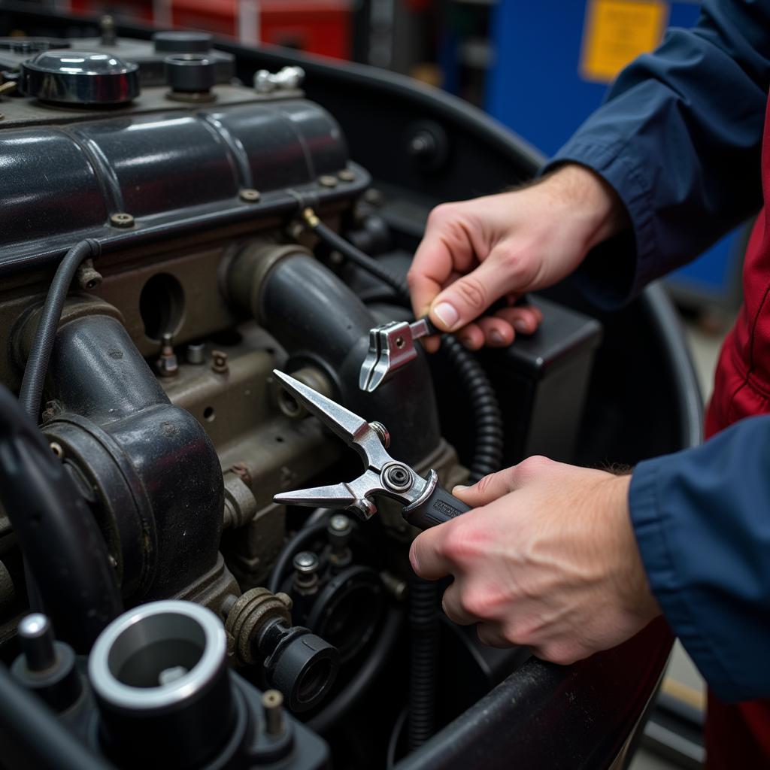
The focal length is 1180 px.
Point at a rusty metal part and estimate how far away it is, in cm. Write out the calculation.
Pixel: (254, 619)
Endpoints: (232, 656), (273, 594)
Apparent size = √((273 - 232)² + (656 - 594)²) = 74 px
Real size ≈ 4.8 cm
Depth = focal length · real size / apparent size = 1180 · 4.8 / 74 = 76.5 cm
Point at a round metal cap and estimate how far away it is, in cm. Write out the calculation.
Pixel: (158, 655)
Endpoints: (92, 681), (224, 631)
Apparent size = √((224 - 92)² + (681 - 631)²) = 141 px
Real size ≈ 7.3 cm
Depth = focal length · real size / apparent size = 1180 · 7.3 / 141 = 61.1 cm
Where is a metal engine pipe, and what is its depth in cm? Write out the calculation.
Pixel: (134, 459)
Endpoints: (74, 319), (189, 584)
Apparent size = √((189 - 74)² + (584 - 319)²) = 289 px
Real size ≈ 18.2 cm
Depth = focal length · real size / apparent size = 1180 · 18.2 / 289 = 74.3 cm
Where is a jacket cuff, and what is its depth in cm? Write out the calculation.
Pixel: (670, 574)
Endpoints: (635, 468), (723, 699)
Apparent size = √((723 - 635)² + (699 - 468)²) = 247 px
Real size ≈ 13.9 cm
Depth = focal length · real size / apparent size = 1180 · 13.9 / 247 = 66.4 cm
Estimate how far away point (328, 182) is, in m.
1.009
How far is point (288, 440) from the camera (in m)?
0.905
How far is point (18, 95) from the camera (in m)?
0.928
